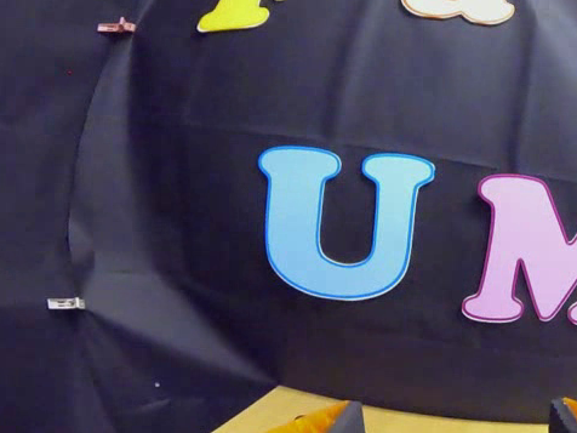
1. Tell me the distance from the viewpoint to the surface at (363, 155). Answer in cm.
About 69.8 cm
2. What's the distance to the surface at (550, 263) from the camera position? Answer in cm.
About 55.7 cm
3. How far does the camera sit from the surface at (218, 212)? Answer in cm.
About 83.3 cm
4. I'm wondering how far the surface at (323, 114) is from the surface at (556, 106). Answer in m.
About 0.439 m
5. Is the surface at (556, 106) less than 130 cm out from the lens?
Yes
